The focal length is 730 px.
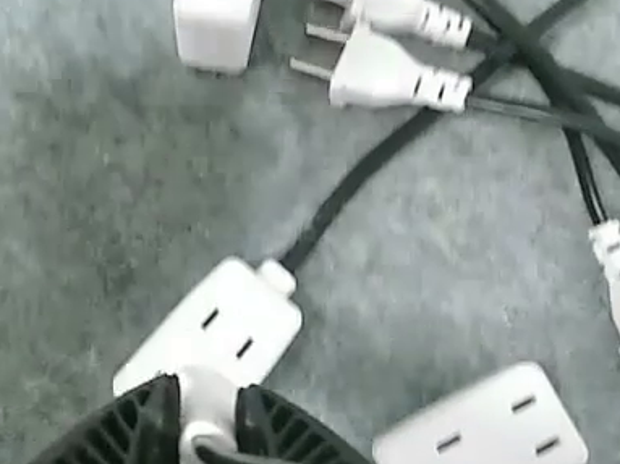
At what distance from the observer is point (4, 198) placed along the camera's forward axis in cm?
21.2

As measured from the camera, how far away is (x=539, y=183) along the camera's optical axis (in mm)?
228

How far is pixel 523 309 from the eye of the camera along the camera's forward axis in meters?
0.22

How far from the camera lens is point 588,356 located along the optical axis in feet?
0.71

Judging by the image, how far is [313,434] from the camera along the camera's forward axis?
115 mm

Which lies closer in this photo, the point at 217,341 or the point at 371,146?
the point at 217,341

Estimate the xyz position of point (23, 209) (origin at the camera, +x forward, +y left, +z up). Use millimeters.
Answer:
(212, 85, 7)

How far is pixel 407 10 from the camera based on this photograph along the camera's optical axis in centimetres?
22.8

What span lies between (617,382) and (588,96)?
0.09 meters

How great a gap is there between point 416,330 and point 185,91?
0.10 meters

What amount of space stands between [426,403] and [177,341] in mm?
74

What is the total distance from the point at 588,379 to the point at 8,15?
20.5cm

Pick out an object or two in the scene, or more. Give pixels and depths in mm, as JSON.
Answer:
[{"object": "corded socket", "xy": [219, 324], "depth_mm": 189}, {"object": "loose plug", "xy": [379, 67], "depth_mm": 217}]

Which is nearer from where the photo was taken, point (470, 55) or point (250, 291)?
point (250, 291)

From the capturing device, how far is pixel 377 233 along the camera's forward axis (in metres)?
0.22

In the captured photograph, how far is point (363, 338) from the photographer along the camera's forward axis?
0.694ft

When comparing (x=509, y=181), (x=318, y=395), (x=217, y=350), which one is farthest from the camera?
(x=509, y=181)

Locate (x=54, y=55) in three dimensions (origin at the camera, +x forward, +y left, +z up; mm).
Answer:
(224, 78, 54)
